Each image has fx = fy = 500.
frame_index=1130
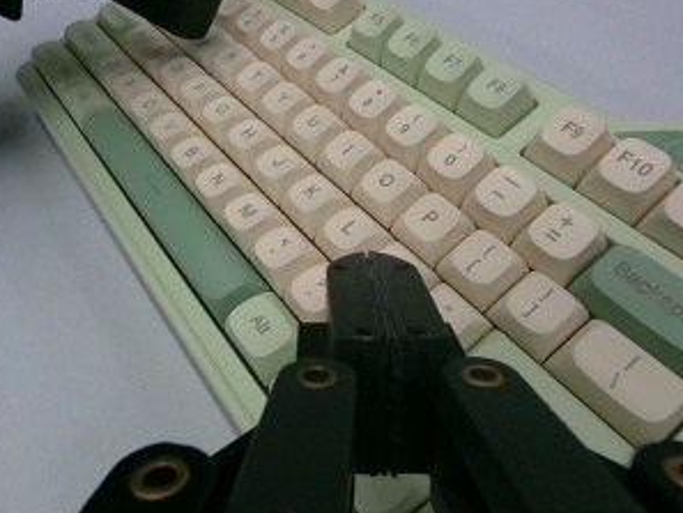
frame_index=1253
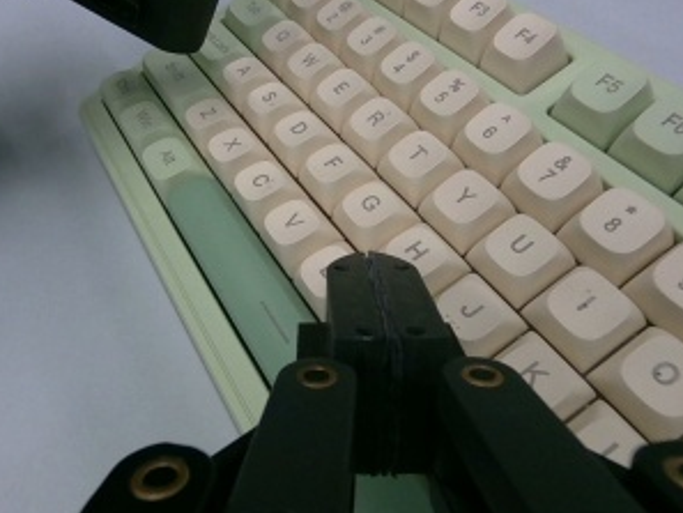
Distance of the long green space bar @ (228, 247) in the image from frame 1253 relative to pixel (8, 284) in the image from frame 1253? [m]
about 0.103 m
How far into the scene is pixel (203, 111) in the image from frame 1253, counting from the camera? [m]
about 0.164 m
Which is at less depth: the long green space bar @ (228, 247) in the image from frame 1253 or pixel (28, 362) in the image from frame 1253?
the long green space bar @ (228, 247) in the image from frame 1253
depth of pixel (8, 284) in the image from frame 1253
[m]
about 0.179 m
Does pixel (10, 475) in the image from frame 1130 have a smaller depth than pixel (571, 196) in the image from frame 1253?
no
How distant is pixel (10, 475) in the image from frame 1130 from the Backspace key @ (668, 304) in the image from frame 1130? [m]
about 0.192 m
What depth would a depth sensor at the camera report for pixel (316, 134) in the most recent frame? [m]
about 0.148 m
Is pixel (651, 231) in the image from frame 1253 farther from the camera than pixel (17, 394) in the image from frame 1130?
no
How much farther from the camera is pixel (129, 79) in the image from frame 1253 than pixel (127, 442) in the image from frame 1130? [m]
0.033 m
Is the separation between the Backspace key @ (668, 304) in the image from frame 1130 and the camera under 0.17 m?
yes
